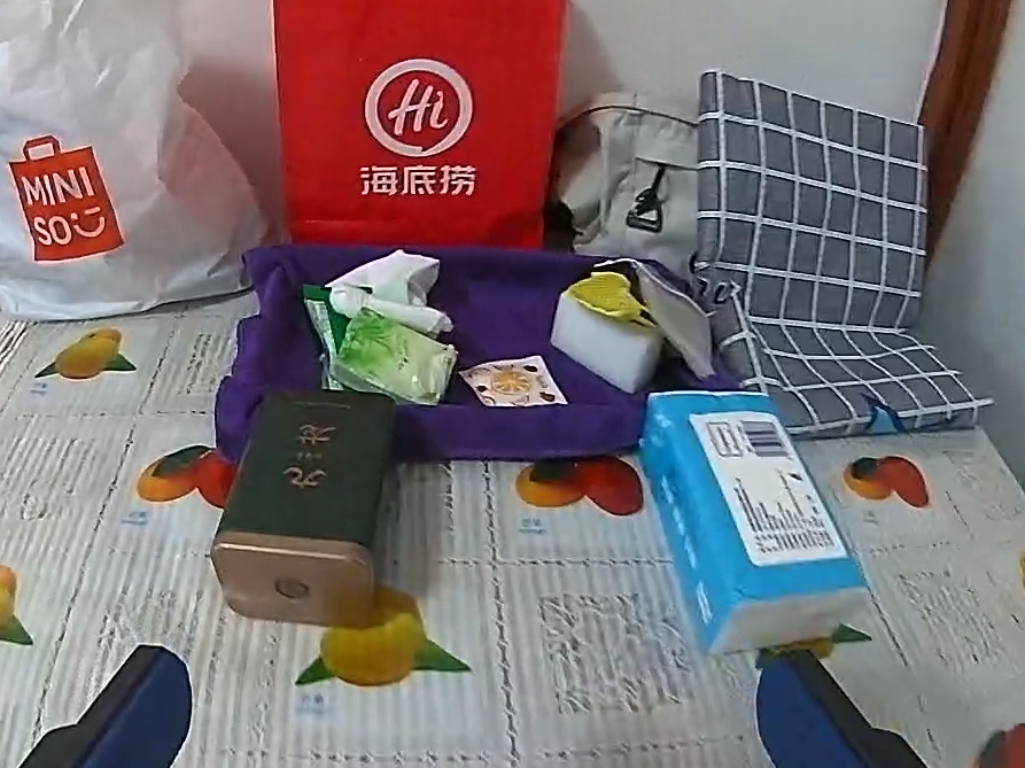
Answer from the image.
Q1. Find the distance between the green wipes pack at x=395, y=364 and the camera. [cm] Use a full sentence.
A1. In this image, the depth of the green wipes pack at x=395, y=364 is roughly 45.9 cm.

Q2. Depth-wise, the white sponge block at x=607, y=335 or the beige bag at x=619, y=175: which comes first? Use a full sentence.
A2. Between the white sponge block at x=607, y=335 and the beige bag at x=619, y=175, the one more in the foreground is the white sponge block.

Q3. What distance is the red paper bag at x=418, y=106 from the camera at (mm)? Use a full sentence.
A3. In camera coordinates, the red paper bag at x=418, y=106 has a depth of 516 mm.

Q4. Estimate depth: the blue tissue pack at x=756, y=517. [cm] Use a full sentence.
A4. The blue tissue pack at x=756, y=517 sits 36.5 cm from the camera.

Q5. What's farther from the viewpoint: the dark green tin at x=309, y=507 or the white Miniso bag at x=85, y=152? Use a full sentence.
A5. Of the dark green tin at x=309, y=507 and the white Miniso bag at x=85, y=152, the one farther from the camera is the white Miniso bag.

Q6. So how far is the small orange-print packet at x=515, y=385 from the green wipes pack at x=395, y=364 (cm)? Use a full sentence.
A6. Measured point to point, the small orange-print packet at x=515, y=385 and the green wipes pack at x=395, y=364 are 9.6 cm apart.

